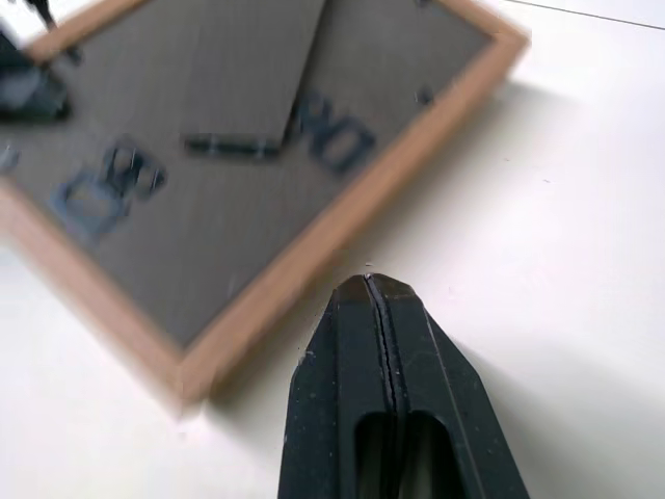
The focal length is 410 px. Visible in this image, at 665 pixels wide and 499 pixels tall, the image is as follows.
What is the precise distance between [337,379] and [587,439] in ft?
0.270

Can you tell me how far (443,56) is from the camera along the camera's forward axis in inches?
5.87

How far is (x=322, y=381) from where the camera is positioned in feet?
0.210

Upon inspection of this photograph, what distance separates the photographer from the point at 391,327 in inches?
2.72

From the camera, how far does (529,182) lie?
0.493 feet

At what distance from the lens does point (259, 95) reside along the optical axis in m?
0.137

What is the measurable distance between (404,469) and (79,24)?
0.624 ft

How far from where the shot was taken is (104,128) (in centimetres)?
13.8

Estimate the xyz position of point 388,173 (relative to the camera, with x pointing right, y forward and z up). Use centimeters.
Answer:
(1.9, 12.6, 2.4)

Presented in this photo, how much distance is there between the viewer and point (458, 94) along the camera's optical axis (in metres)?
0.141

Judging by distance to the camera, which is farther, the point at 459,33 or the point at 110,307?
the point at 459,33

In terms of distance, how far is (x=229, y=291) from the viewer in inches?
4.26

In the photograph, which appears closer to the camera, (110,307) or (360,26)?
(110,307)

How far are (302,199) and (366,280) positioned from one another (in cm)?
4.3

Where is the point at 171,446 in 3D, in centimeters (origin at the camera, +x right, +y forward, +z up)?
(-4.4, 11.4, -5.5)

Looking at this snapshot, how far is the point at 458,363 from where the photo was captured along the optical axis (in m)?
0.065

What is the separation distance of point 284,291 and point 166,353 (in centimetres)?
3.3

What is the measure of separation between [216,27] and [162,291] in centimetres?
10.4

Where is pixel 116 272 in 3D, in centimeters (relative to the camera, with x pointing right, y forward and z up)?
(-5.9, 11.4, -0.6)
